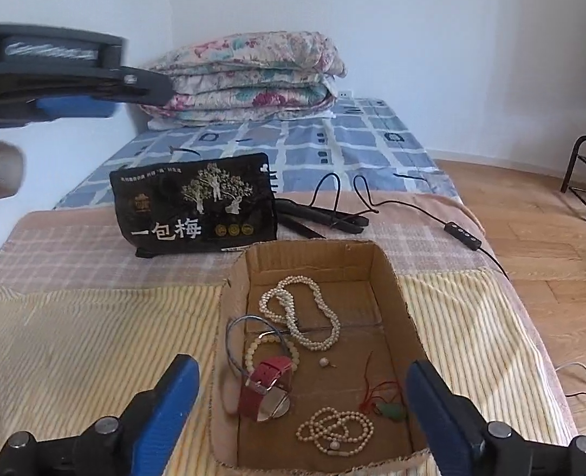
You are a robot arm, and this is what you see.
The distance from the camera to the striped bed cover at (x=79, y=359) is 32.7 centimetres.
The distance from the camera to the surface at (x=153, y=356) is 33.6 centimetres.
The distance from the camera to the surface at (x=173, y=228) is 46.4 centimetres.
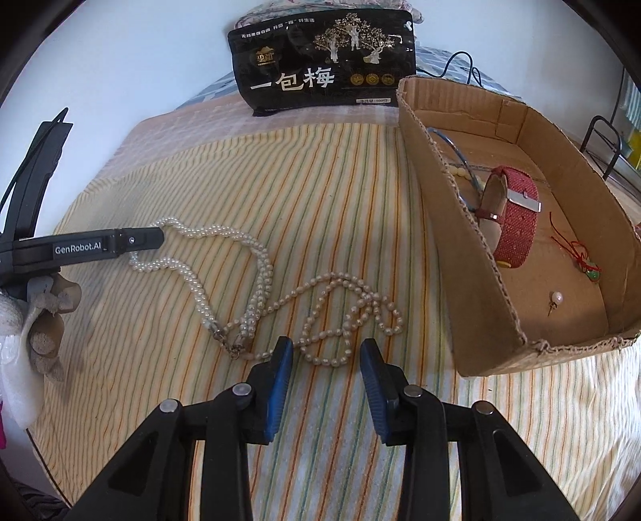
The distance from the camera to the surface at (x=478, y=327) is 8.2 centimetres.
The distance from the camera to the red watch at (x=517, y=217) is 8.3 centimetres.
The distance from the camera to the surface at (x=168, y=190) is 22.0 centimetres.
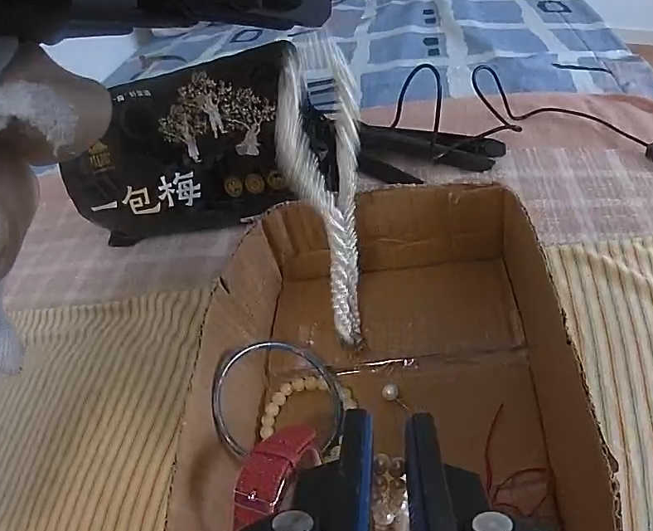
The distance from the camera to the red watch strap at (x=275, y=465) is 19.5 centimetres.
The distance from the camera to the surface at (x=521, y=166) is 40.6 centimetres.
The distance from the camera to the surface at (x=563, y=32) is 68.2 centimetres.
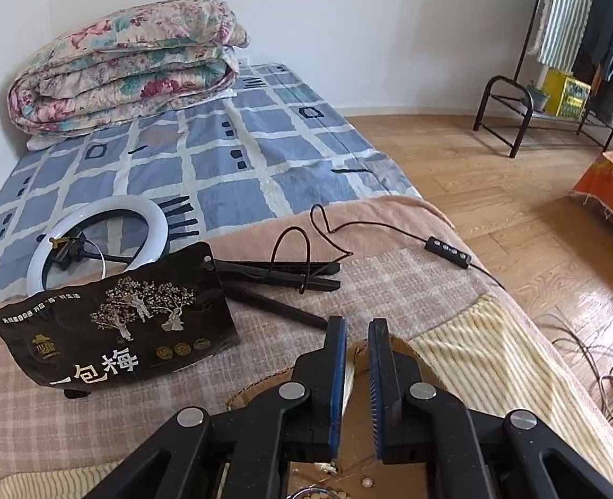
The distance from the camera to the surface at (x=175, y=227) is 48.8 centimetres.
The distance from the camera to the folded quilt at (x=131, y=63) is 69.7 centimetres.
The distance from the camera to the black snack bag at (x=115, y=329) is 24.8 centimetres.
